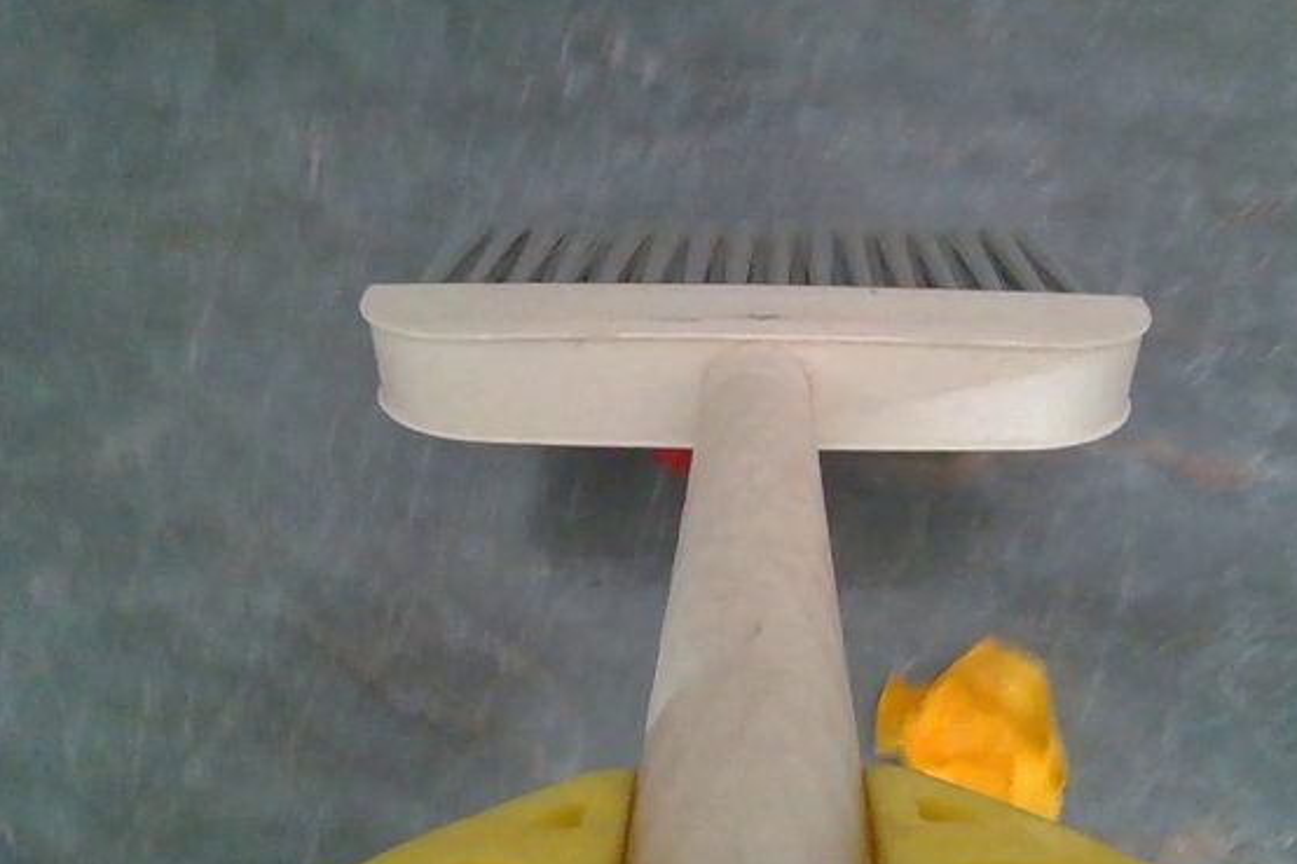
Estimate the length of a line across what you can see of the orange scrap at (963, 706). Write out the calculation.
Real size: about 4.5 cm
Edge pixels: (891, 680), (1064, 744)
Size in pixels = sqrt((1064 - 891)^2 + (744 - 680)^2) = 184 px
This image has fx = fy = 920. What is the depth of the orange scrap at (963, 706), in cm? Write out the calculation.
Distance from the camera = focal length * real size / size in pixels = 920 * 4.5 / 184 = 22.5 cm
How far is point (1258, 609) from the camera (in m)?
0.242
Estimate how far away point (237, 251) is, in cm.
27.7
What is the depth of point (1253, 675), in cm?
23.7
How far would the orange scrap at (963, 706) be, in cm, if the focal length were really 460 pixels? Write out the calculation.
Distance from the camera = focal length * real size / size in pixels = 460 * 4.5 / 184 = 11.2 cm
